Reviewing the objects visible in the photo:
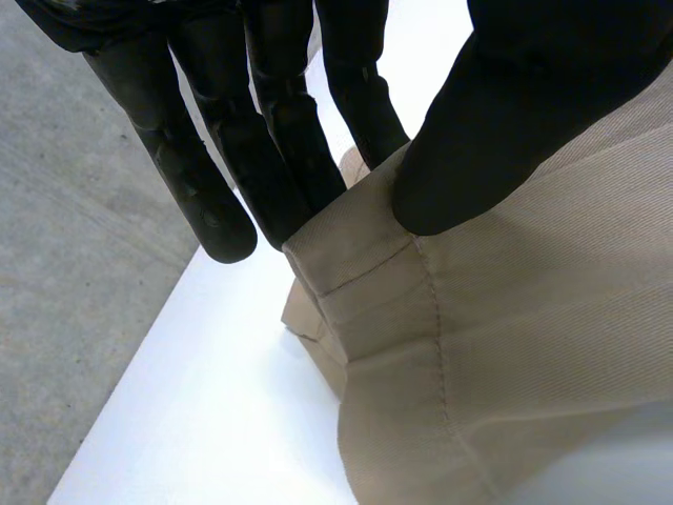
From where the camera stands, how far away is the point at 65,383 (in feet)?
1.474

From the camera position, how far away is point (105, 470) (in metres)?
0.370

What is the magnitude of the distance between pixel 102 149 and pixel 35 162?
0.072 m

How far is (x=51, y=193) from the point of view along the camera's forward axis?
0.460 meters

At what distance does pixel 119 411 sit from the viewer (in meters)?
0.428

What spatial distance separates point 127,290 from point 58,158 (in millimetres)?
171

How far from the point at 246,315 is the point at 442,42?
298mm

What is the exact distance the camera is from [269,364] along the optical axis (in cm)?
28.2

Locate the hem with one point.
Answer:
(358, 274)

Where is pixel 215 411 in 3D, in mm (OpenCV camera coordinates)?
(-89, 113, 297)

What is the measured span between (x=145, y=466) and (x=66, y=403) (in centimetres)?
19.0

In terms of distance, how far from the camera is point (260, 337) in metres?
0.312

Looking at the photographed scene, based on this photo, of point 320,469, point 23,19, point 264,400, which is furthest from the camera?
point 23,19

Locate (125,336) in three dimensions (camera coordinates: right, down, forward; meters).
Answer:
(-0.255, 0.097, 0.494)

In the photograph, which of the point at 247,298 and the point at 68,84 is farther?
the point at 68,84

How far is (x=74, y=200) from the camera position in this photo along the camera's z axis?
1.558ft

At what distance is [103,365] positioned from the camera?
0.475 meters

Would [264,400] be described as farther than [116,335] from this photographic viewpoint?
No
